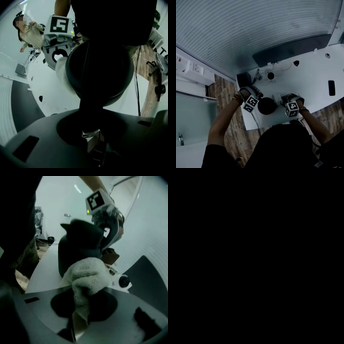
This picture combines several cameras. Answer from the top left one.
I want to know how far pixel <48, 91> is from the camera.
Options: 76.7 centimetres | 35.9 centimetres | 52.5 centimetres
35.9 centimetres
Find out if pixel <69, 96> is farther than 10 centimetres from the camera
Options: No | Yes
Yes
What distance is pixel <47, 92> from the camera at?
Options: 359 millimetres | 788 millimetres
359 millimetres
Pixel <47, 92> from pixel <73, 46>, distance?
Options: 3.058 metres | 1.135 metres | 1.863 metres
1.863 metres
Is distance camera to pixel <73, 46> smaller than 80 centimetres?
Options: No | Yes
No
